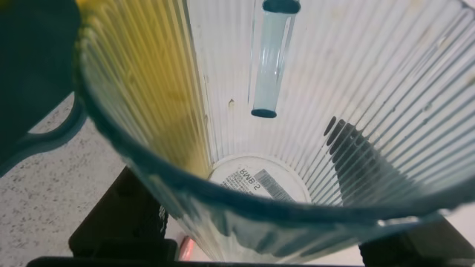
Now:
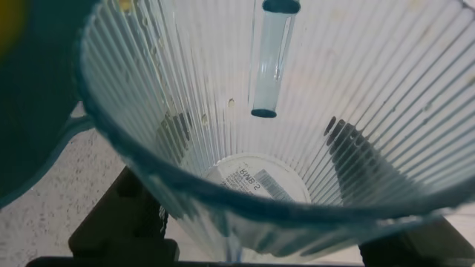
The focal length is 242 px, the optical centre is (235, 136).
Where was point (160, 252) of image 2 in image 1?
on the gripper
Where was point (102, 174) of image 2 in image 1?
[46, 187]
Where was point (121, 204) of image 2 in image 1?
on the gripper
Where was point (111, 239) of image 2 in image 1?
on the gripper
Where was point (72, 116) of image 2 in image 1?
[29, 133]
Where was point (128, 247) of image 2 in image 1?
on the gripper
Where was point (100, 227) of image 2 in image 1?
on the gripper
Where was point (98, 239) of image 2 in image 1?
on the gripper
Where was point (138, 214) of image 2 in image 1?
on the gripper
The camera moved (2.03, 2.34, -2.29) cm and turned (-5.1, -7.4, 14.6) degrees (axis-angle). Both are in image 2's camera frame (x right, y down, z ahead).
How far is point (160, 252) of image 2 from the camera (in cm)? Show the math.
Same point in image 1: it moves with the camera, so can't triangulate
Depth by eye ≈ 6.1 cm
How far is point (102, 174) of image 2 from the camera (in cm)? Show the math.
Same point in image 1: (46, 187)
Lens distortion: small
Corrected for the turn = (46, 187) rotated by (5.1, 7.4, -14.6) degrees = (109, 199)
Disparity in y = 199 − 174 = 25 px
Pixels from centre = 199 − 136 = 63 px
Depth = (focal length × move down − pixels from centre × move ahead) ÷ disparity = (242 × 2.34 − 63 × (-2.29)) ÷ 25 = (566.28 − (-144.27)) ÷ 25 = 710.55 ÷ 25 = 28.4 cm
